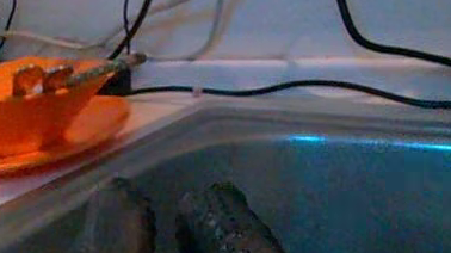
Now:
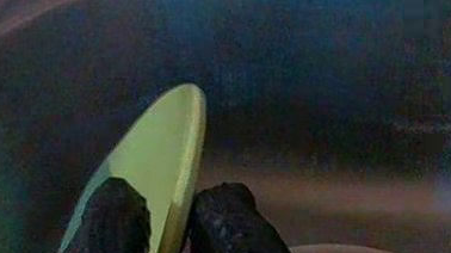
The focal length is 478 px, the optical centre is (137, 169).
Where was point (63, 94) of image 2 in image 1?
hidden
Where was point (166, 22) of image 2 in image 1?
[290, 174]
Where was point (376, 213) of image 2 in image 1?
out of view
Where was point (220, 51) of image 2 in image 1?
[330, 205]
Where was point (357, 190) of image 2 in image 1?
out of view
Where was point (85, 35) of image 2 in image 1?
[224, 172]
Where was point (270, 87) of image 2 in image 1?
[369, 243]
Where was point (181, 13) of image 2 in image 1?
[304, 170]
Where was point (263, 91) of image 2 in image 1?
[363, 245]
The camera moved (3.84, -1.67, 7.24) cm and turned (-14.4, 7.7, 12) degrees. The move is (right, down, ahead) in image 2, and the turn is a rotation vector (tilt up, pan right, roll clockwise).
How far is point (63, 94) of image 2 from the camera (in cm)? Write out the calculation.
Same point in image 1: hidden, so can't triangulate
Depth ≈ 28.9 cm
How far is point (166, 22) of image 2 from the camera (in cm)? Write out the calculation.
Same point in image 1: (290, 174)
Lens distortion: small
Without the rotation = (290, 174) rotated by (14.4, -7.7, -12) degrees = (211, 28)
Shift in x = 211 - 166 = 45 px
Pixels from centre = 211 - 137 = 74 px
Depth = (focal length * move right - pixels from centre * move ahead) / shift = (478 * 3.84 - 74 * 7.24) / 45 = (1835.52 - 535.76) / 45 = 1299.76 / 45 = 28.9 cm
